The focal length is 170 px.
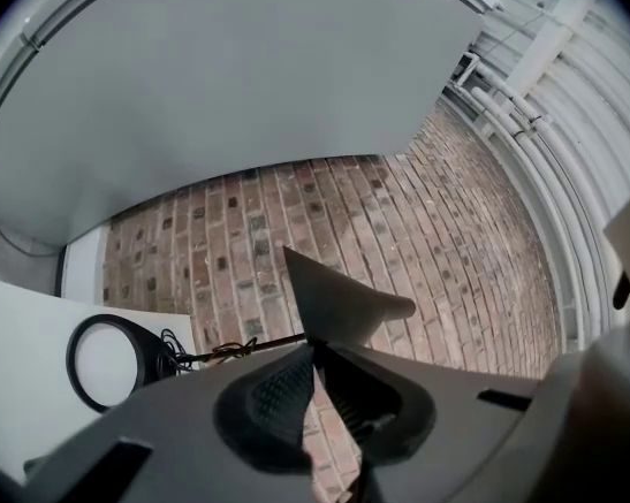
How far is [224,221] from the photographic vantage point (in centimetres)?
45.4

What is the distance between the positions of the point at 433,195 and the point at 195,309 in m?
0.85

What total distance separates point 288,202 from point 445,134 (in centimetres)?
101.7

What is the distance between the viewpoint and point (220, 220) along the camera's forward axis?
454 mm

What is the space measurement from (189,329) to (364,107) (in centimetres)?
68.7

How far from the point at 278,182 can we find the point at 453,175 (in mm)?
755

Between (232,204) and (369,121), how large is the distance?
43.8 cm

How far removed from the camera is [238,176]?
50.9 cm

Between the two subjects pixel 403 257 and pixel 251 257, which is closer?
pixel 251 257

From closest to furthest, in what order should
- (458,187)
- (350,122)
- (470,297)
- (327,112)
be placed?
(327,112) < (350,122) < (470,297) < (458,187)

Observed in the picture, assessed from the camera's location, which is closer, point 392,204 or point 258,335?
point 258,335

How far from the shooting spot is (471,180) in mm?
646

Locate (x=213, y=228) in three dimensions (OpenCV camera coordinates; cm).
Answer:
(-28.2, -6.6, 44.5)

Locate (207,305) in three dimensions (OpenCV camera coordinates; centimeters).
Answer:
(-26.5, 13.2, 37.9)

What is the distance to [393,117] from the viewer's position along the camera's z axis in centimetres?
38.1

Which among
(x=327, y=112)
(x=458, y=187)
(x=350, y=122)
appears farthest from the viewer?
(x=458, y=187)

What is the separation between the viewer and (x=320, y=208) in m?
0.50

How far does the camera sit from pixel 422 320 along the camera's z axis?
0.42m

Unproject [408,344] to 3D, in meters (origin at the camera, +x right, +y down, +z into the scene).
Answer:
(0.249, 0.246, 0.393)

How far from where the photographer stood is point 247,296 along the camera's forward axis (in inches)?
15.67

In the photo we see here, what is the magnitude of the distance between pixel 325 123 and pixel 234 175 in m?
0.32

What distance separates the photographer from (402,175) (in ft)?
1.91
